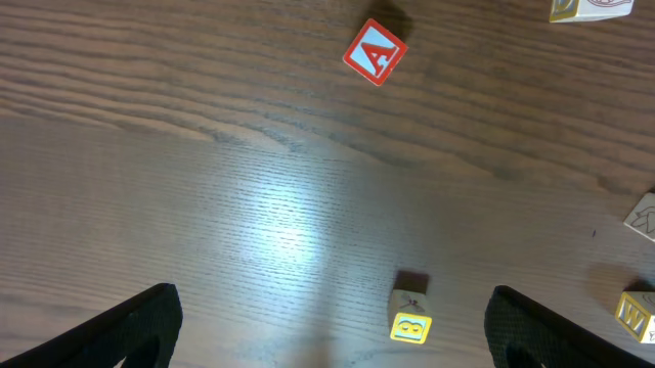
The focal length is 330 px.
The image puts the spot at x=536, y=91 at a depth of 23 centimeters.
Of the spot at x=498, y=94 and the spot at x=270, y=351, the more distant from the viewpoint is the spot at x=270, y=351.
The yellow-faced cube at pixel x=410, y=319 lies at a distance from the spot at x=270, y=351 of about 15 centimeters.
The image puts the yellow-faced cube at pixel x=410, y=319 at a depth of 27 centimeters.
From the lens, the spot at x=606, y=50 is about 22 centimeters away.
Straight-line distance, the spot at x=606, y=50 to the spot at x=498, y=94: 7 centimeters.
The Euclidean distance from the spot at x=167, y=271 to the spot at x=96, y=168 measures 11 centimeters.
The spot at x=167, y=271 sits 31 centimeters from the camera.
